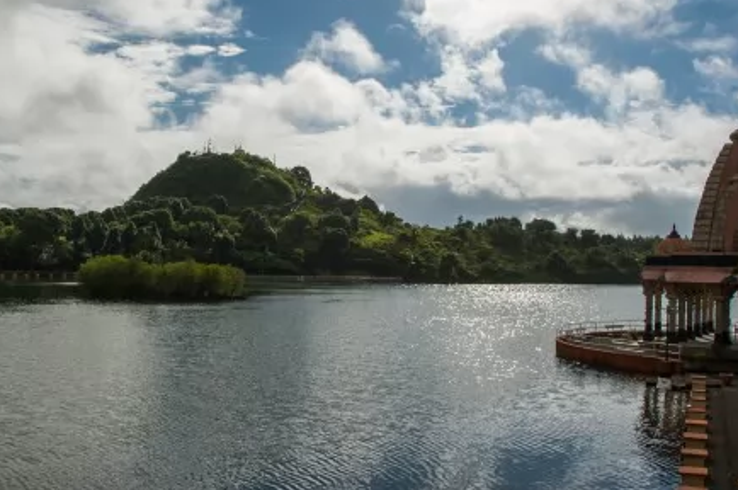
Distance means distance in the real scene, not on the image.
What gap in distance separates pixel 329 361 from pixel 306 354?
10.8 ft

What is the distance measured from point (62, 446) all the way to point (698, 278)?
33.1 metres

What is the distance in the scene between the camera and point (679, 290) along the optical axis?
5006 centimetres

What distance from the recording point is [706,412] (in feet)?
94.8

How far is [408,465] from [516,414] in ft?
32.5

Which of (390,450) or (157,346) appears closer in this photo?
(390,450)

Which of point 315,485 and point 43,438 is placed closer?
point 315,485

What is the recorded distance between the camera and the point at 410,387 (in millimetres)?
42605

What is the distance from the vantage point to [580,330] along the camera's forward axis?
58.1 meters

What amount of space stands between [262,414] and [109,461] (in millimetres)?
8970

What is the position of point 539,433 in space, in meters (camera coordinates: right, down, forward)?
(6.28, 6.92, 31.87)

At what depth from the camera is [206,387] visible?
41033 millimetres

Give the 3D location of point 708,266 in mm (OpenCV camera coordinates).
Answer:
(17975, 1116, 46017)

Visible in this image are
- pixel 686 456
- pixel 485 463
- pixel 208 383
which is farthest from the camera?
pixel 208 383

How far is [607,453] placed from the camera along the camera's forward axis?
2849 centimetres

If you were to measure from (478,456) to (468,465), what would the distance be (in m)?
1.24

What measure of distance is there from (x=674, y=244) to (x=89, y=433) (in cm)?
3580

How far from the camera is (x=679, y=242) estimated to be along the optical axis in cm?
5154

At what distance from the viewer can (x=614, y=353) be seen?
1801 inches

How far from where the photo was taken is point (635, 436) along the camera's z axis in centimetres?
3083

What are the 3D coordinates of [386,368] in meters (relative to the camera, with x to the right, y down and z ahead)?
(1.01, 7.12, 49.45)

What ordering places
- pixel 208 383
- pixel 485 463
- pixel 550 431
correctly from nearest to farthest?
pixel 485 463, pixel 550 431, pixel 208 383

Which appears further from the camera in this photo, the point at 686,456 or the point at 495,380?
the point at 495,380
